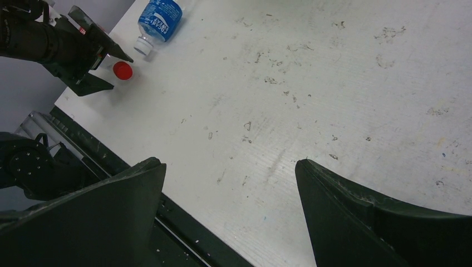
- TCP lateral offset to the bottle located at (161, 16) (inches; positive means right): -5.3
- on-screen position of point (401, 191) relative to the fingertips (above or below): below
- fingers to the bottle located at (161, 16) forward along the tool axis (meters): 0.384
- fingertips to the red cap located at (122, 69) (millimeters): 408
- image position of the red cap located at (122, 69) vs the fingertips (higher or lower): higher
